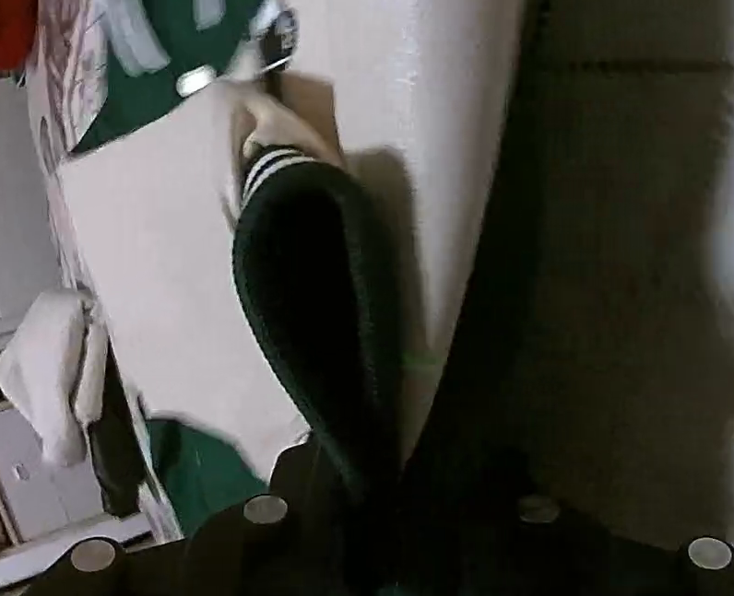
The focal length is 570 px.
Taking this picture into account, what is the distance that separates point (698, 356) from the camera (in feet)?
0.40

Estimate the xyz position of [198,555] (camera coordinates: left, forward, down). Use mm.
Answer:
(26, 77, 39)

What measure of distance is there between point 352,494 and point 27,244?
199.2 cm

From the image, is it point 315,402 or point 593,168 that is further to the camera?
point 593,168

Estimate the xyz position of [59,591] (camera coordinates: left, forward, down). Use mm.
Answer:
(47, 69, 45)

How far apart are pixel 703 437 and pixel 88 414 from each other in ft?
3.09

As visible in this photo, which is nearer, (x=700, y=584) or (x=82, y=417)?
(x=700, y=584)

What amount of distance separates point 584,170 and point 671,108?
2.9cm

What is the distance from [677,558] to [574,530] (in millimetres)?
18

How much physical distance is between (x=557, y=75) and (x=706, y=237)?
0.06m

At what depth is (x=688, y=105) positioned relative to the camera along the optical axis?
10.5cm

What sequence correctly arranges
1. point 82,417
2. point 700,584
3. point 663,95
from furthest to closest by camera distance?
point 82,417 → point 663,95 → point 700,584

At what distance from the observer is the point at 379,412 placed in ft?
0.30

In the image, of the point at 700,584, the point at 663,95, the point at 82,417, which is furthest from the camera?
the point at 82,417

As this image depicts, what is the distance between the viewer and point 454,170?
3.28 inches

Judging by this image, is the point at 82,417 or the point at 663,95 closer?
the point at 663,95

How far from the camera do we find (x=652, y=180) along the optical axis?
0.390ft

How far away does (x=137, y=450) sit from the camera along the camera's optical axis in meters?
0.93

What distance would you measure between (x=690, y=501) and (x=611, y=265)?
71mm

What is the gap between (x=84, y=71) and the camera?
0.66 m

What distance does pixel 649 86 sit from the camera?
11.1cm

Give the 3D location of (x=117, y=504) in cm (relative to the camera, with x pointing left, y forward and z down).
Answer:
(44.8, 89.8, 37.3)

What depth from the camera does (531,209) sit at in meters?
0.15
